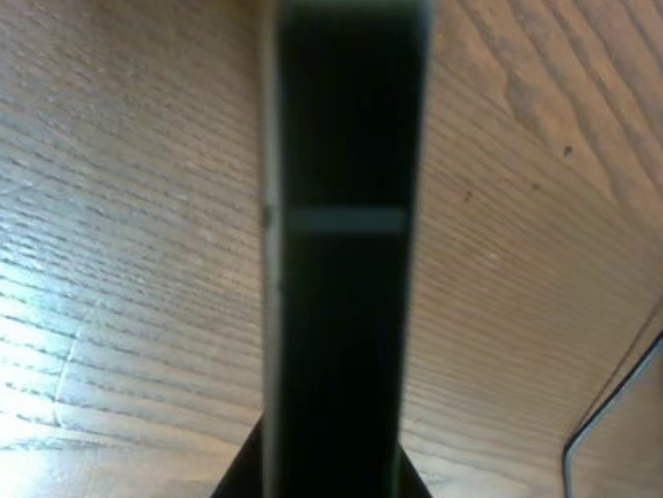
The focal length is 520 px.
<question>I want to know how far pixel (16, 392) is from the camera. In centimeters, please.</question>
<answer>16.7 centimeters</answer>
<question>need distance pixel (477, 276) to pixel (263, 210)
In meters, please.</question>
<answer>0.113 meters</answer>
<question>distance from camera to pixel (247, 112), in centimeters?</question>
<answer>16.1 centimeters</answer>
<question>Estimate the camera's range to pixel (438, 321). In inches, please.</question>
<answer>9.6 inches</answer>
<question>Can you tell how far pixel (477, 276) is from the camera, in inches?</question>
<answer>9.5 inches</answer>
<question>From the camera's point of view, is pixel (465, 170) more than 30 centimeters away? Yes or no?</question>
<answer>no</answer>
